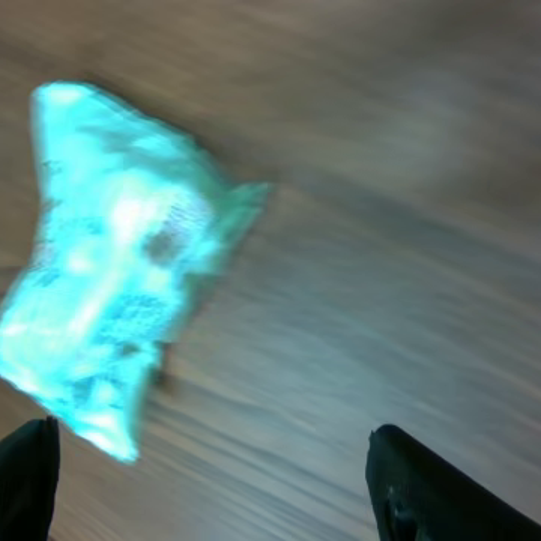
How far from the tips of my gripper is the teal packet at (148, 218)? (Unit: inches) Reply in plain English.
Estimated at 3.2 inches.

